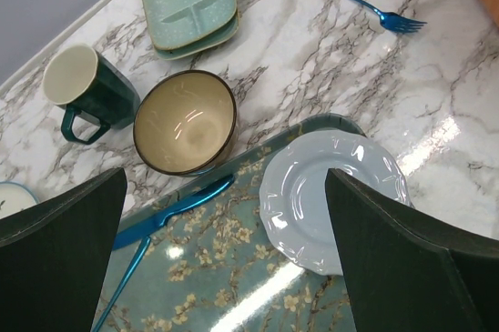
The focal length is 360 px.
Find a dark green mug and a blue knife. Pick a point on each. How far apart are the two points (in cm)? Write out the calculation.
Dark green mug: pixel (80, 83), depth ≈ 42.1 cm
Blue knife: pixel (141, 230), depth ≈ 43.6 cm
Difference in the image plane ≈ 19.2 cm
Depth difference = 43.6 − 42.1 = 1.5 cm
Distance = √(difference in the image plane² + depth difference²) = √(19.2² + 1.5²) = 19.3 cm
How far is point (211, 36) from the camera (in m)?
0.495
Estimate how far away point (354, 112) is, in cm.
41.4
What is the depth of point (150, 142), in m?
0.426
